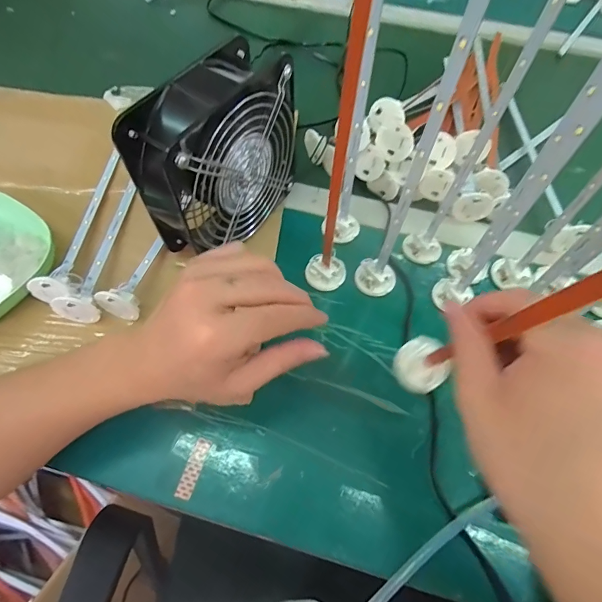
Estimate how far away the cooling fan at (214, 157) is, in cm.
34.3
